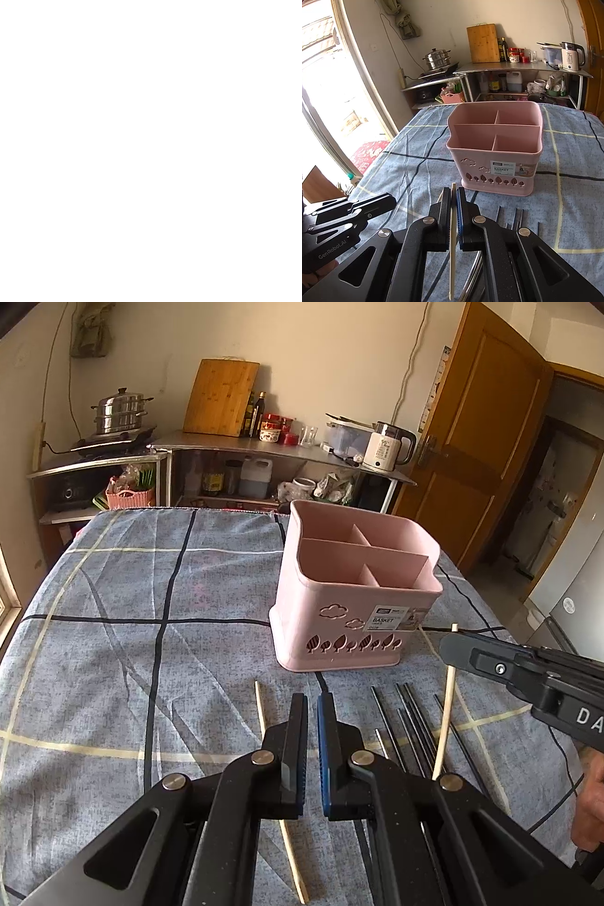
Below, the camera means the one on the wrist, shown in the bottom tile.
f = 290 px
Query: From the camera's point of view, is the loose pale wooden chopstick seen at (289,851) or the spot at (285,511) farther away?
Result: The spot at (285,511)
Query: Which is farther out, the spot at (509,765) or the spot at (483,629)?
Result: The spot at (483,629)
Query: From the camera's point of view, is the spot at (156,453) or the spot at (184,734) farther away?
Result: The spot at (156,453)
Query: Which is nearest the camera out of the spot at (120,644) and the spot at (496,580)?
Result: The spot at (120,644)
Query: What's the length of the vector from the loose pale wooden chopstick seen at (289,851) to the spot at (184,734)? Use centimetres.
Result: 12.5 cm
